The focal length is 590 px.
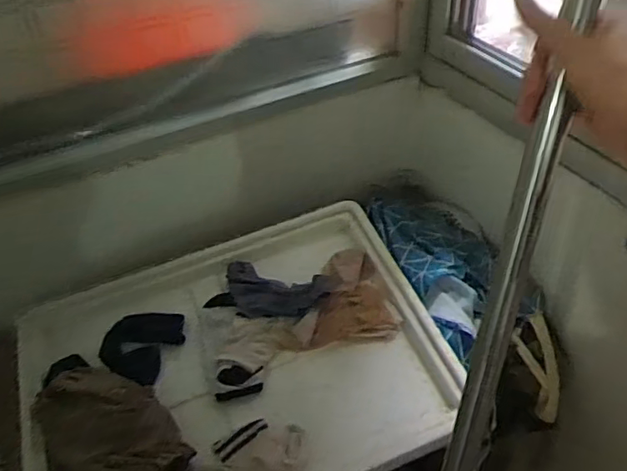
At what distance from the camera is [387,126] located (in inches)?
46.94

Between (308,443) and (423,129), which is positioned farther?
(423,129)

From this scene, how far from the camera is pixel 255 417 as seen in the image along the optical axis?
2.700 feet

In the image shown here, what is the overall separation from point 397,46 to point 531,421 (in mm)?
726

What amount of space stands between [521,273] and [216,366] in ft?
1.779

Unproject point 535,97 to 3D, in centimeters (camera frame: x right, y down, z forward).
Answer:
(15.4, -9.6, 40.8)

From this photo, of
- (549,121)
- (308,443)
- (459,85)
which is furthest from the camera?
(459,85)

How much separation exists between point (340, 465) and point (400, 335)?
0.216 meters

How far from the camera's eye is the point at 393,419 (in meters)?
0.809

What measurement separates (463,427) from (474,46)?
0.786 metres

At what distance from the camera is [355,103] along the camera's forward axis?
1152 mm

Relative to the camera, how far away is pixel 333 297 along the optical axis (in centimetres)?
90.0

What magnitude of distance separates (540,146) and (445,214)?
2.476ft

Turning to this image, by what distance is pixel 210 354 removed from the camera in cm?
87.9

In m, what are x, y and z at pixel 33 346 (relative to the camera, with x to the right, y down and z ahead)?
(-0.462, 0.184, 0.972)

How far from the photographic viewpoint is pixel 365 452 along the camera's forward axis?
774mm

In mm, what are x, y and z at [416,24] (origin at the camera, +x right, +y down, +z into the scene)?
(190, -388, 1084)

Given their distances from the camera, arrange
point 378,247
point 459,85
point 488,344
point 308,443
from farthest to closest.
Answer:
point 459,85 → point 378,247 → point 308,443 → point 488,344

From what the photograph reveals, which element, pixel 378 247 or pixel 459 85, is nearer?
pixel 378 247

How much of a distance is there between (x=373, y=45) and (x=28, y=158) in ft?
2.057

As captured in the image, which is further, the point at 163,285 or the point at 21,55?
the point at 163,285

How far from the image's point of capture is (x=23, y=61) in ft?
2.837

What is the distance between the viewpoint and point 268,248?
3.386 ft
